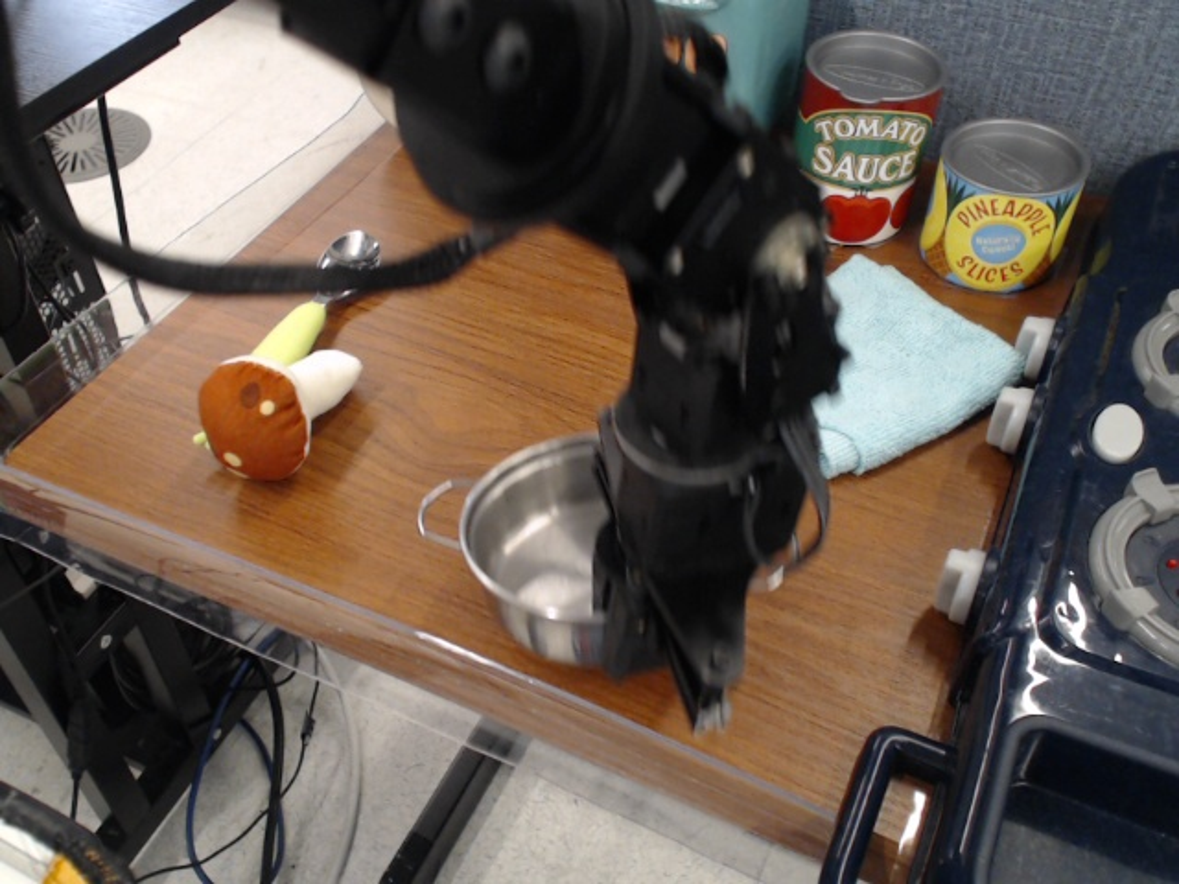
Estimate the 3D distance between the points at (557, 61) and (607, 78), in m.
0.008
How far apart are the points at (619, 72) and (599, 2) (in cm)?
1.0
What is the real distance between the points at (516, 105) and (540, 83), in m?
0.005
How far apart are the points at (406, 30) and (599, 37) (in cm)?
3.2
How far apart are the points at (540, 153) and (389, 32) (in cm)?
3.2
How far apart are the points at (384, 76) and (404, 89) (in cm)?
0.4
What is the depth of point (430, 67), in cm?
15.1
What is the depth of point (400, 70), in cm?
14.8
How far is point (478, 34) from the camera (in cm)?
15.4
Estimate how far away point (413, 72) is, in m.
0.150
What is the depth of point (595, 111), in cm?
16.8
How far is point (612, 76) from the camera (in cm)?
16.7
